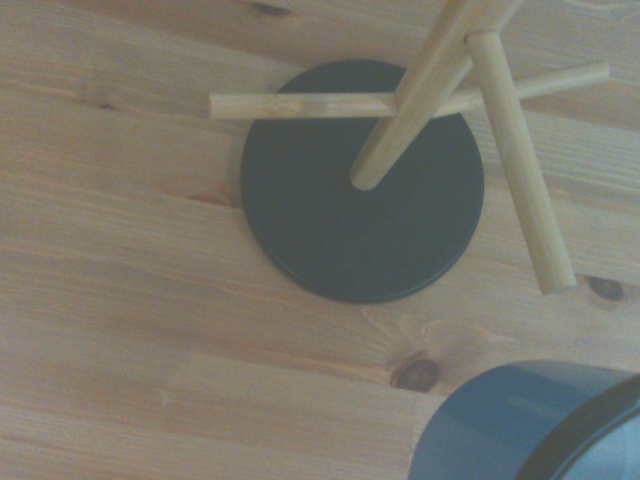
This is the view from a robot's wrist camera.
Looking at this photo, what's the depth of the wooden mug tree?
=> It's 37.9 centimeters away.
